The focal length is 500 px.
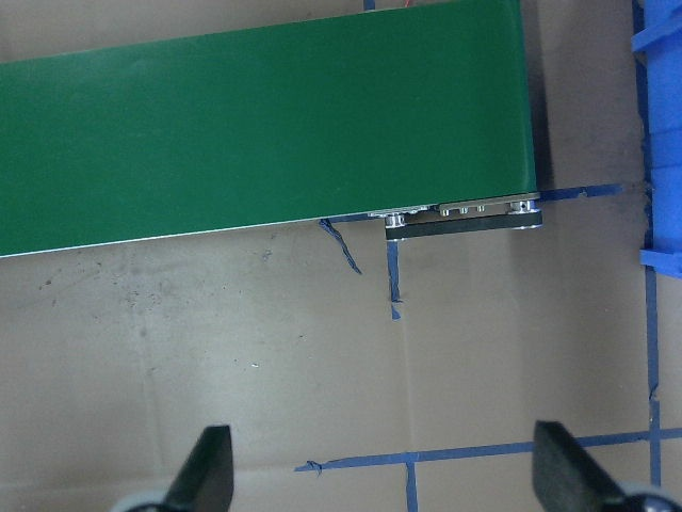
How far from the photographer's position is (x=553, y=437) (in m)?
0.132

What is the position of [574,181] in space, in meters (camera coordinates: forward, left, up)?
(0.453, -0.212, 0.068)

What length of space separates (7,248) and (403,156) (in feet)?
1.059

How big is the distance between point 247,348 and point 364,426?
0.136 m

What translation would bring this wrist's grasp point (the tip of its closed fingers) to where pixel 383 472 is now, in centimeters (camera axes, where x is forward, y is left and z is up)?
(32.6, -2.7, -15.4)

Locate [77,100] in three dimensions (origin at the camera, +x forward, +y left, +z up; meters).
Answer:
(0.386, 0.208, 0.121)

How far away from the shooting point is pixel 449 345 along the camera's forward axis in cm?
47.2

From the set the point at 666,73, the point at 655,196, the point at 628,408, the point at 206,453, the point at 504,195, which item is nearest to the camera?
the point at 206,453

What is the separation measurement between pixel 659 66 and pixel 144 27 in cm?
45.1

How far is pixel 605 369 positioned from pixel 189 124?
434 mm

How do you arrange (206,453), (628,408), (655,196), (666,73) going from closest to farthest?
(206,453)
(666,73)
(655,196)
(628,408)

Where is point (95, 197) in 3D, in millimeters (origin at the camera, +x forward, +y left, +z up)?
(392, 196, 46)

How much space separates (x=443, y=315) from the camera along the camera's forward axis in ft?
1.538

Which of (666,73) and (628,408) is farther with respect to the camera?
(628,408)

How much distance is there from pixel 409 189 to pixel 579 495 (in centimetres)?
29.1

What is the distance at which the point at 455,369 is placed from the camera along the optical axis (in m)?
0.474

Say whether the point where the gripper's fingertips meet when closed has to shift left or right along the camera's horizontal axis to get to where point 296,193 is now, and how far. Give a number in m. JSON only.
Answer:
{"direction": "left", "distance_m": 0.048}

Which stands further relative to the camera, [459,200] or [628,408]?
[628,408]

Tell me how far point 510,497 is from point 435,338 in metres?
0.177

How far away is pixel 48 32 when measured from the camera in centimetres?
44.9

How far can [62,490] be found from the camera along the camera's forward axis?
1.623 feet

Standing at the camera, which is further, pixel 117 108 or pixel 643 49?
pixel 643 49

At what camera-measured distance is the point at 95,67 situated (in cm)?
38.3

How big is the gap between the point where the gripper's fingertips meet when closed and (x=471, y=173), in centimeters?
26.9

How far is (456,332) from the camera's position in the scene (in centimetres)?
47.0

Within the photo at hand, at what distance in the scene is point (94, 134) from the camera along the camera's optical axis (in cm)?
38.8

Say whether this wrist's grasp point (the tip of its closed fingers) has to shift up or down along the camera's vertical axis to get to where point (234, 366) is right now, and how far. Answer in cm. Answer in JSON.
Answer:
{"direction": "down", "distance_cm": 4.9}
